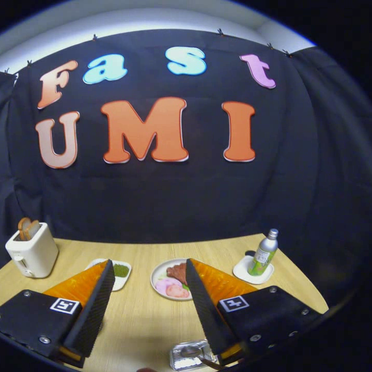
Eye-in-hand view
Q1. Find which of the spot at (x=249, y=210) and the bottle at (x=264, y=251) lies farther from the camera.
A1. The spot at (x=249, y=210) is farther.

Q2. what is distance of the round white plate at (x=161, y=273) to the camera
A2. The round white plate at (x=161, y=273) sits about 19.0 in away.

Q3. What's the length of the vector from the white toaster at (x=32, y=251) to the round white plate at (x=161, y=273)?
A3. About 16.7 in apart.

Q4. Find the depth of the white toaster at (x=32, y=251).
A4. Around 12.2 in.

